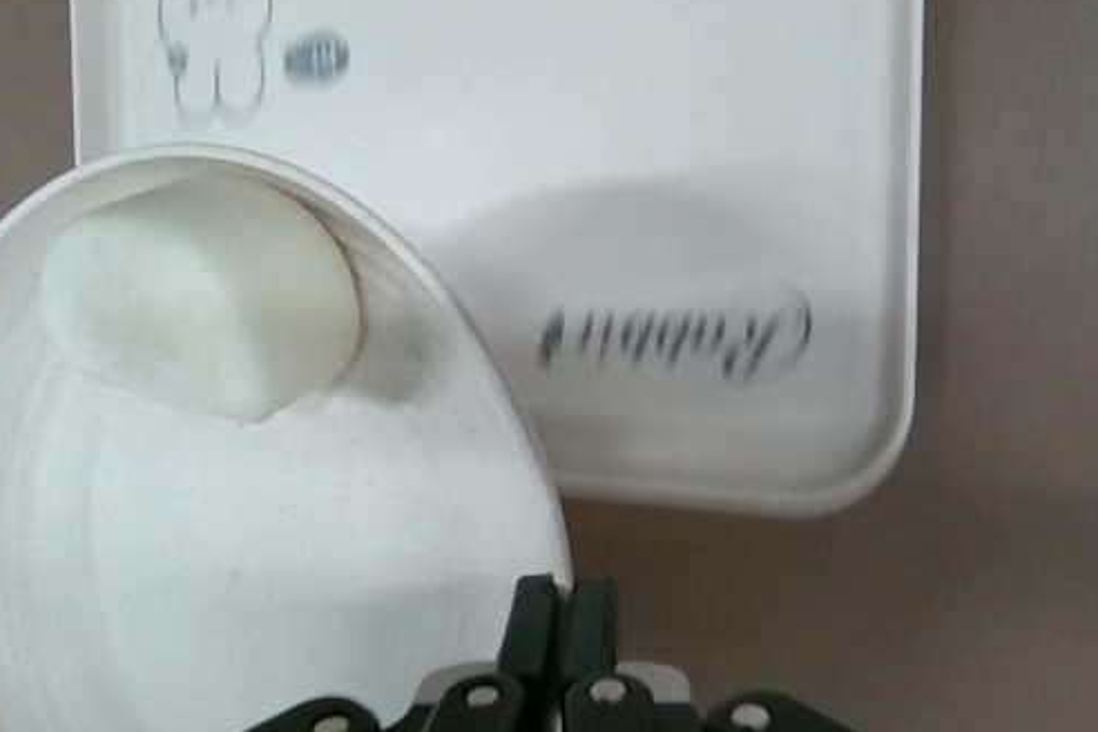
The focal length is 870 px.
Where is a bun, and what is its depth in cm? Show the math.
Location: (201, 311)
Edge pixels: (67, 350), (345, 258)
Apparent span = sqrt((345 - 67)^2 + (350 - 258)^2) = 293 px
Physical span: about 5.5 cm
Distance from the camera = focal length * physical span / apparent span = 870 * 5.5 / 293 = 16.3 cm
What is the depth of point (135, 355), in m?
0.162
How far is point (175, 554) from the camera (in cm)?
20.8
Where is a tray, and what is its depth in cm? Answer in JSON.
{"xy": [641, 108], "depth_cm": 26.2}
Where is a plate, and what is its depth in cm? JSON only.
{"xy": [152, 621], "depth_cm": 21.1}
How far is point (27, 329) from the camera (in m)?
0.198
